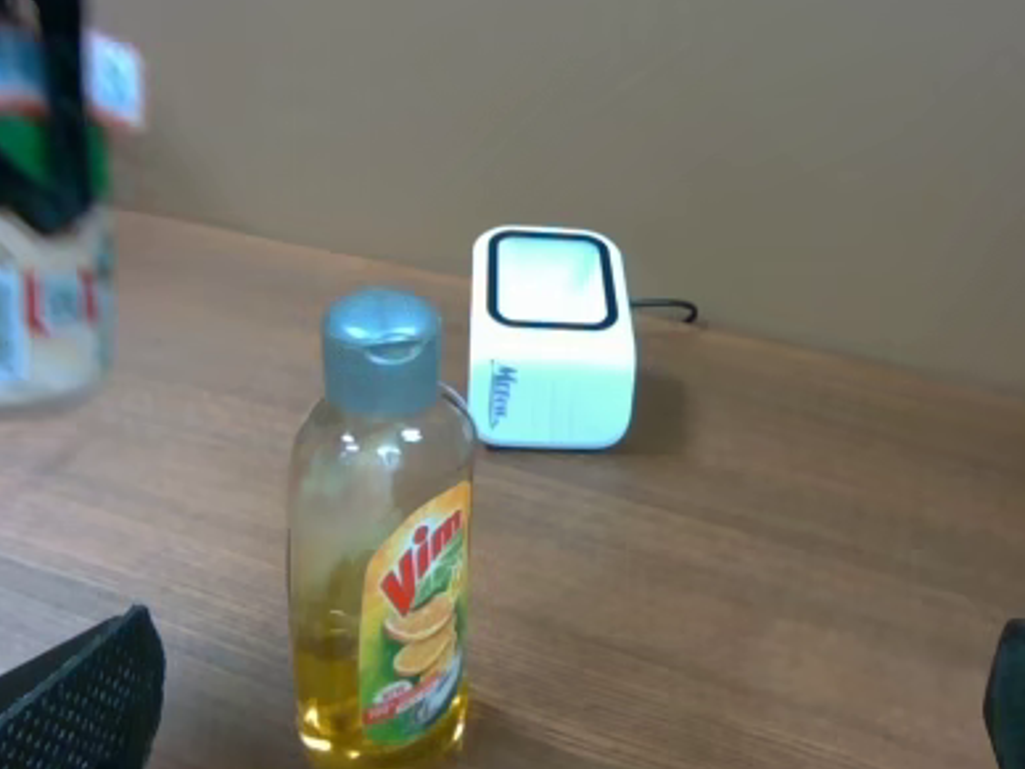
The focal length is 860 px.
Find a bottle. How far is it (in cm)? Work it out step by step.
Location: (381, 458)
Opposite edges: (290, 540), (469, 546)
Apparent size = sqrt((469 - 290)^2 + (546 - 540)^2) = 179 px
True size ≈ 5.1 cm
Depth = focal length * true size / apparent size = 860 * 5.1 / 179 = 24.5 cm
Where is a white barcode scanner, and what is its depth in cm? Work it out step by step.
Location: (550, 384)
Opposite edges: (471, 338), (632, 338)
Apparent size = 632 - 471 = 161 px
True size ≈ 8.7 cm
Depth = focal length * true size / apparent size = 860 * 8.7 / 161 = 46.5 cm
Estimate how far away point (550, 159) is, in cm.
62.8
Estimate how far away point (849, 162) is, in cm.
56.5
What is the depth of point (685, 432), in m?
0.50
